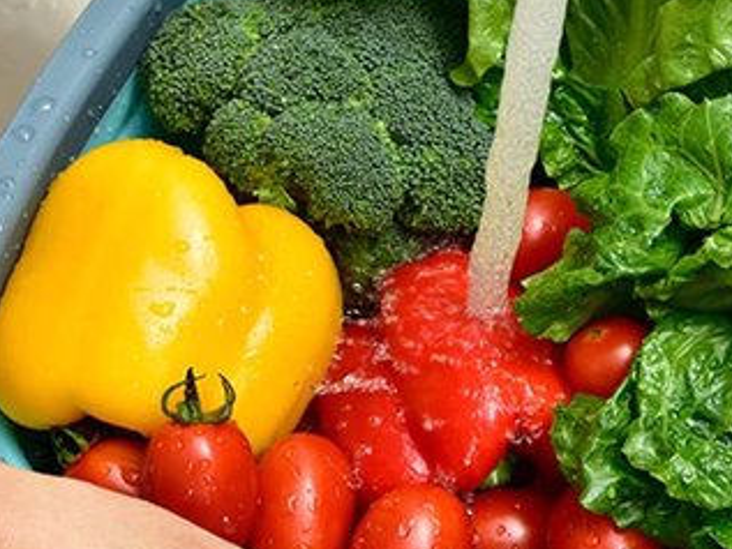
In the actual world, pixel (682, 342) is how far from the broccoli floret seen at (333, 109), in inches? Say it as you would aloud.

five inches

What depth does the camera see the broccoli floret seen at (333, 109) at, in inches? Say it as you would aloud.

thirty-one inches

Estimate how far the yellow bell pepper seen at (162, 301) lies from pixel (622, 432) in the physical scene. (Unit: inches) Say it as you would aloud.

five inches

